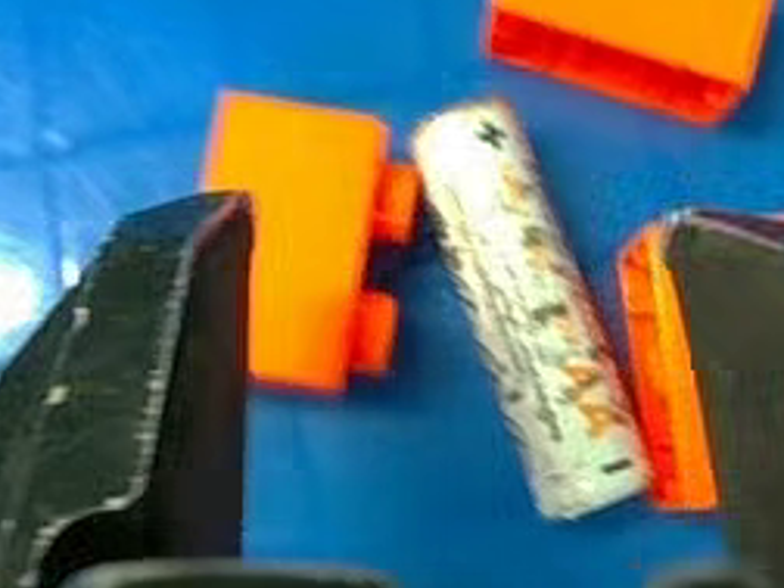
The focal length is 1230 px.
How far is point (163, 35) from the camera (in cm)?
15.3
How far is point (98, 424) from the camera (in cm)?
6.9
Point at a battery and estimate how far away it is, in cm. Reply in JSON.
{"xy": [539, 337], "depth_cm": 13.1}
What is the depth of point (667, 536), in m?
0.137
